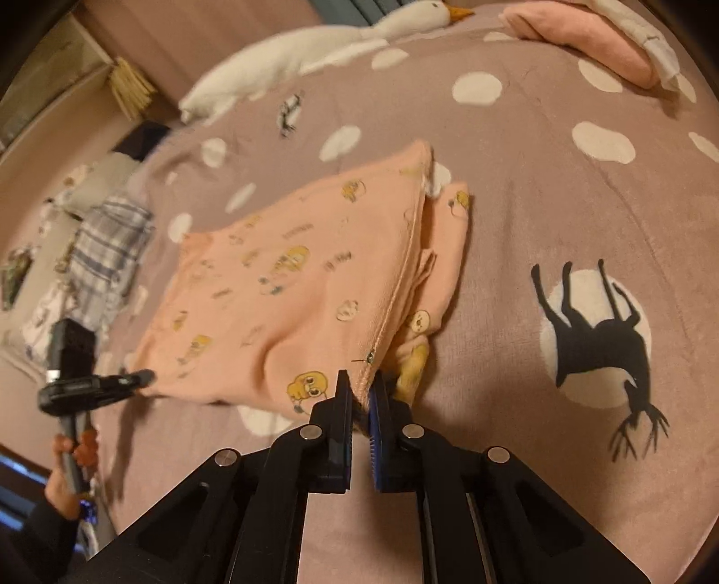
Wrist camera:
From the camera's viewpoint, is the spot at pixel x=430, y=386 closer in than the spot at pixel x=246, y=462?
no
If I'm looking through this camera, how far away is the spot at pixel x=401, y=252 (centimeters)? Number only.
14.9
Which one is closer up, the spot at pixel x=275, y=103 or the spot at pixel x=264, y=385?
spot at pixel x=264, y=385
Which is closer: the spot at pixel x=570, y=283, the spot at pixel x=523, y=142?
spot at pixel x=570, y=283
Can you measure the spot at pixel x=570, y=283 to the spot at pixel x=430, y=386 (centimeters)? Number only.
9.1
